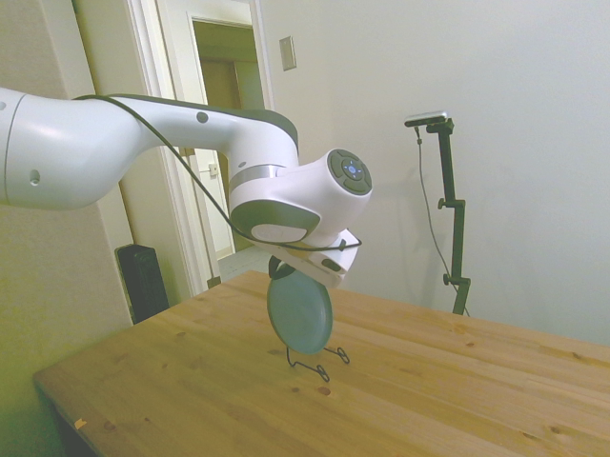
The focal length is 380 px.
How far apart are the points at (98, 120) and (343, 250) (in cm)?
36.5
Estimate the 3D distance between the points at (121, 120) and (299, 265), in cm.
35.4
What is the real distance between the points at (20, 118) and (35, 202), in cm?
7.7
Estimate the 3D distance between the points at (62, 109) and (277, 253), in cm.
37.3
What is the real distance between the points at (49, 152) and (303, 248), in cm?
32.6
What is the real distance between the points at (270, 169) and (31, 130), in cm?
23.4
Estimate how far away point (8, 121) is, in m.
0.325
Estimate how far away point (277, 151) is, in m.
0.474
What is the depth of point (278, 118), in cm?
50.2
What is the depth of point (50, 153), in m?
0.338
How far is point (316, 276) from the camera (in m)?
0.645
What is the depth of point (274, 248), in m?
0.632
